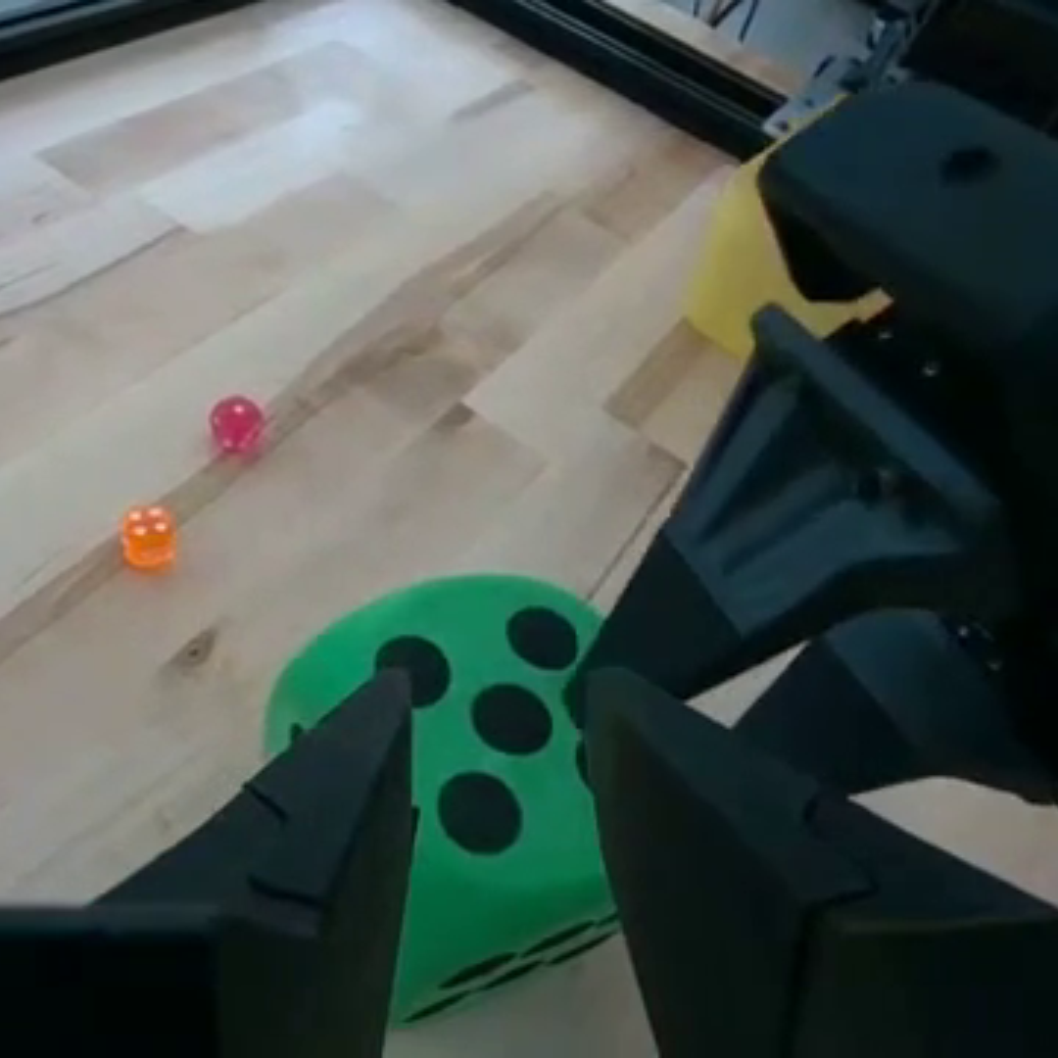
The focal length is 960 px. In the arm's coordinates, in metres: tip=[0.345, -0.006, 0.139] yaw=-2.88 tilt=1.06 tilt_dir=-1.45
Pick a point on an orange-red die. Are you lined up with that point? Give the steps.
Orange-red die: at (148, 533)
Going straight down, the gripper lands at: (299, 1024)
Error right in the picture ≈ -0.060 m
Error up in the picture ≈ 0.132 m
Picture right, in the arm's axes = (cos(yaw), sin(yaw)) = (cos(-2.88), sin(-2.88)) = (-0.966, -0.259)
Picture up, in the arm's axes = (-sin(yaw), cos(yaw)) = (0.259, -0.966)
Move = error right × picture right + error up × picture up = -0.060 × (-0.966, -0.259) + 0.132 × (0.259, -0.966) = (0.092, -0.112) m
Goal = tip + move = (0.345, -0.006) + (0.092, -0.112) = (0.437, -0.118) m
Distance to move = √(0.092² + (-0.112)²) = 0.145 m
Lined up (within 0.02 m)? 0.145 ≥ 0.02, so no
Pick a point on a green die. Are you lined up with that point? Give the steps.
Green die: at (486, 636)
Going straight down, the gripper lands at: (299, 1024)
Error right in the picture ≈ 0.023 m
Error up in the picture ≈ 0.061 m
Picture right, in the arm's axes = (cos(yaw), sin(yaw)) = (cos(-2.88), sin(-2.88)) = (-0.966, -0.259)
Picture up, in the arm's axes = (-sin(yaw), cos(yaw)) = (0.259, -0.966)
Move = error right × picture right + error up × picture up = 0.023 × (-0.966, -0.259) + 0.061 × (0.259, -0.966) = (-0.006, -0.065) m
Goal = tip + move = (0.345, -0.006) + (-0.006, -0.065) = (0.339, -0.071) m
Distance to move = √((-0.006)² + (-0.065)²) = 0.065 m
Lined up (within 0.02 m)? 0.065 ≥ 0.02, so no
